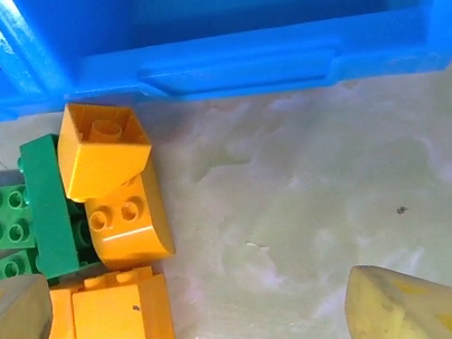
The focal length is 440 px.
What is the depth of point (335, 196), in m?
0.191
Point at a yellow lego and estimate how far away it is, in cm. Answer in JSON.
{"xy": [103, 143], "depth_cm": 17.4}
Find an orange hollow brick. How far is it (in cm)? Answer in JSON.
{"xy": [123, 317], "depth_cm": 17.9}
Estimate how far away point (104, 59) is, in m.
0.173
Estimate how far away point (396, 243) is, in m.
0.181
